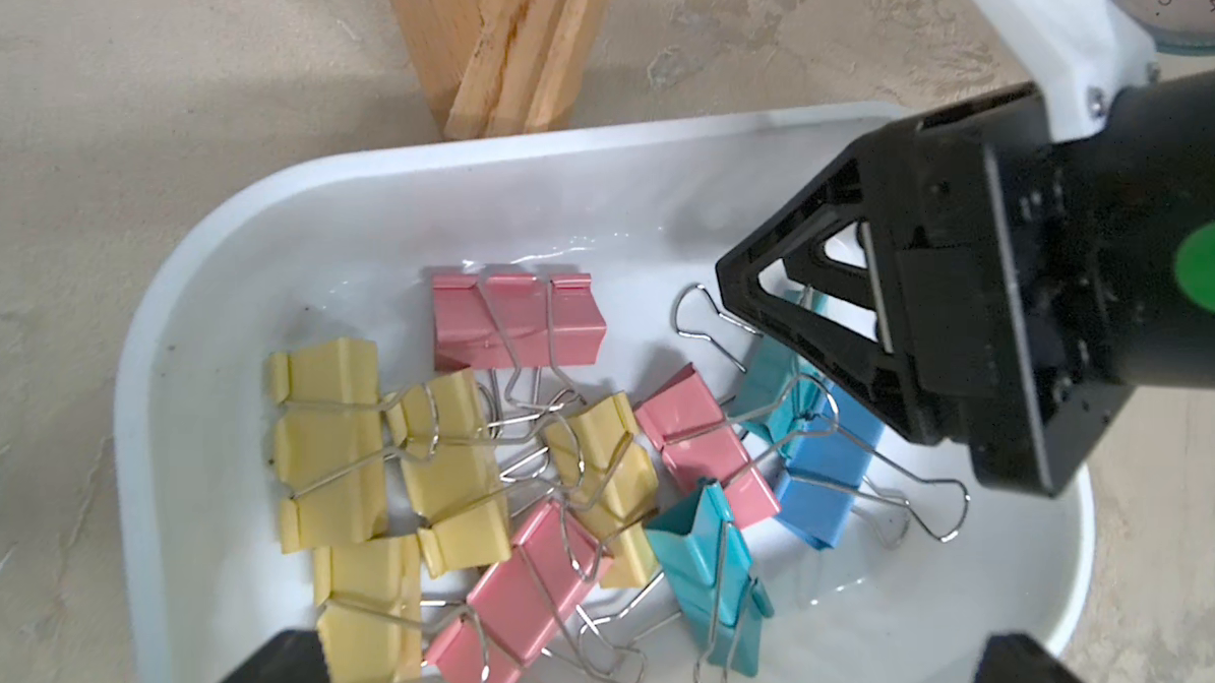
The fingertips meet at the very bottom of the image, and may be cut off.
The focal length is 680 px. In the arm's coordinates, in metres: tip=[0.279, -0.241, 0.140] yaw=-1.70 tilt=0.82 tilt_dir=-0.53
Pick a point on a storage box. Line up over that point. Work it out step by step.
Storage box: at (930, 637)
Where the gripper would land: (511, 572)
Offset right in the picture ~ 0.127 m
Offset up in the picture ~ -0.021 m
Picture right, in the arm's axes = (cos(yaw), sin(yaw)) = (cos(-1.70), sin(-1.70)) = (-0.129, -0.992)
Picture up, in the arm's axes = (-sin(yaw), cos(yaw)) = (0.992, -0.129)
Move = offset right * picture right + offset up * picture up = 0.127 * (-0.129, -0.992) + (-0.021) * (0.992, -0.129) = (-0.037, -0.123) m
Target = tip + move = (0.279, -0.241) + (-0.037, -0.123) = (0.242, -0.364) m
Length of the move = sqrt((-0.037)**2 + (-0.123)**2) = 0.128 m
Already lined up (within 0.02 m)? 0.128 >= 0.02, so no
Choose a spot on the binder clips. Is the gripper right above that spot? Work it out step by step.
Binder clips: at (519, 604)
Where the gripper would land: (511, 572)
Offset right in the picture ~ 0.002 m
Offset up in the picture ~ -0.008 m
Picture right, in the arm's axes = (cos(yaw), sin(yaw)) = (cos(-1.70), sin(-1.70)) = (-0.129, -0.992)
Picture up, in the arm's axes = (-sin(yaw), cos(yaw)) = (0.992, -0.129)
Move = offset right * picture right + offset up * picture up = 0.002 * (-0.129, -0.992) + (-0.008) * (0.992, -0.129) = (-0.008, -0.001) m
Target = tip + move = (0.279, -0.241) + (-0.008, -0.001) = (0.271, -0.242) m
Length of the move = sqrt((-0.008)**2 + (-0.001)**2) = 0.008 m
Lined up (within 0.02 m)? 0.008 < 0.02, so yes
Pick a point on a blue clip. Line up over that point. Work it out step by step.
Blue clip: at (824, 490)
Where the gripper would land: (511, 572)
Offset right in the picture ~ 0.104 m
Offset up in the picture ~ 0.020 m
Picture right, in the arm's axes = (cos(yaw), sin(yaw)) = (cos(-1.70), sin(-1.70)) = (-0.129, -0.992)
Picture up, in the arm's axes = (-sin(yaw), cos(yaw)) = (0.992, -0.129)
Move = offset right * picture right + offset up * picture up = 0.104 * (-0.129, -0.992) + 0.020 * (0.992, -0.129) = (0.006, -0.106) m
Target = tip + move = (0.279, -0.241) + (0.006, -0.106) = (0.285, -0.347) m
Length of the move = sqrt(0.006**2 + (-0.106)**2) = 0.106 m
Already lined up (within 0.02 m)? 0.106 >= 0.02, so no
